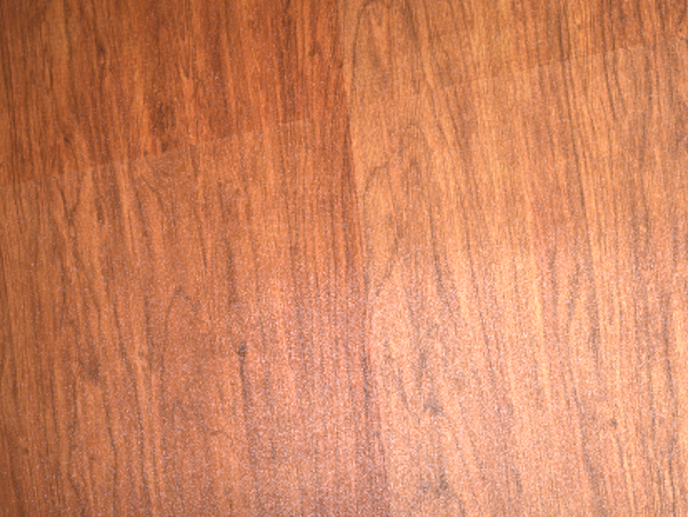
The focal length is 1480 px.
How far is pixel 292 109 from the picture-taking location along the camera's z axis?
11.2ft

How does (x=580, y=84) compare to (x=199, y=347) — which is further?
(x=199, y=347)

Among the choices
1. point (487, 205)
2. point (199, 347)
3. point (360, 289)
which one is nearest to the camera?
point (487, 205)

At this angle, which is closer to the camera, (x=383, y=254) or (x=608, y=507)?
(x=608, y=507)

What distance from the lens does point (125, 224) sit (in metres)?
3.76

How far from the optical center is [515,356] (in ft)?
10.1

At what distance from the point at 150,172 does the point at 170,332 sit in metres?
0.40

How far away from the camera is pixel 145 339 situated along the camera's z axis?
373 cm

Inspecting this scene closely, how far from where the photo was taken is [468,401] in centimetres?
316

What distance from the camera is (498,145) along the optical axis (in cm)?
310

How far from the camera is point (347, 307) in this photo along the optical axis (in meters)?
3.34

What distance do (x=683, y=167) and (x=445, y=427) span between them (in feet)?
2.50

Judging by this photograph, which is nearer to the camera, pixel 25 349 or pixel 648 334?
pixel 648 334

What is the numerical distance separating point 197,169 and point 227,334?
410 millimetres

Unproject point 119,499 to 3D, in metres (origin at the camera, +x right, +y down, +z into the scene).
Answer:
(-0.59, 0.63, 3.80)

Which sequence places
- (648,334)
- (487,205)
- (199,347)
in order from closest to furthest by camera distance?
(648,334)
(487,205)
(199,347)

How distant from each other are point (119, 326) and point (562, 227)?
130 cm

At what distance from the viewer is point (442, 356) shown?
3197 mm

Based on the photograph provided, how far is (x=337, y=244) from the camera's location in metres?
3.36

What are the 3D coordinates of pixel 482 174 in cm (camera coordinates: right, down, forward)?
(29, -17, 313)

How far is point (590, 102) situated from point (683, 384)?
584 mm

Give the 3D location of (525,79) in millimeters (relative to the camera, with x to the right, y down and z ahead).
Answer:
(369, -364, 3061)

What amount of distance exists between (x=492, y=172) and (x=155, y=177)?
97 centimetres
